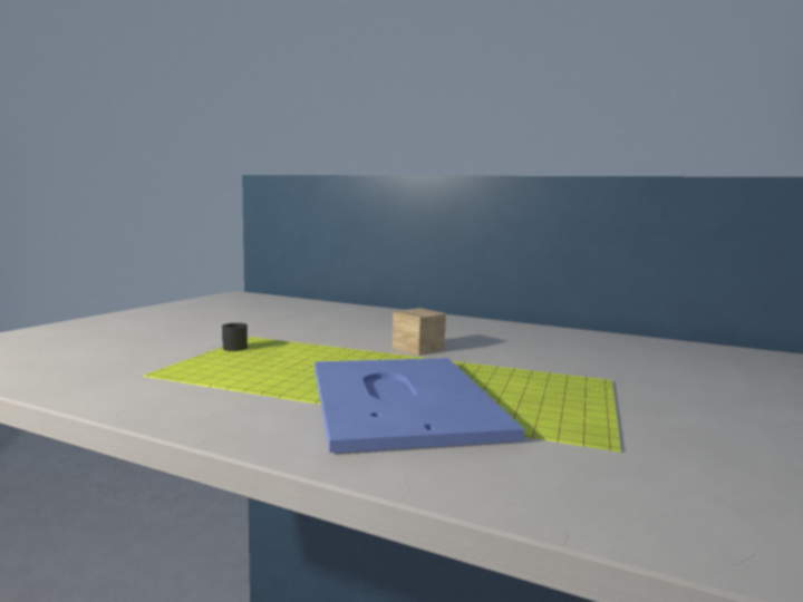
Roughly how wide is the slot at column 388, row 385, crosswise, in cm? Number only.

5

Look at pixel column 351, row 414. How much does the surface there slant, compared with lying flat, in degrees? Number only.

0

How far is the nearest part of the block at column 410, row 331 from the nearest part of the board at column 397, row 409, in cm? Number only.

6

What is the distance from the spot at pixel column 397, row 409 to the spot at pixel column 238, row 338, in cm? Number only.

30

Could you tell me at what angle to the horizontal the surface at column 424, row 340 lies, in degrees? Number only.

90

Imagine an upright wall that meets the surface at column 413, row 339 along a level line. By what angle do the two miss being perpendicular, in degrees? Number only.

90

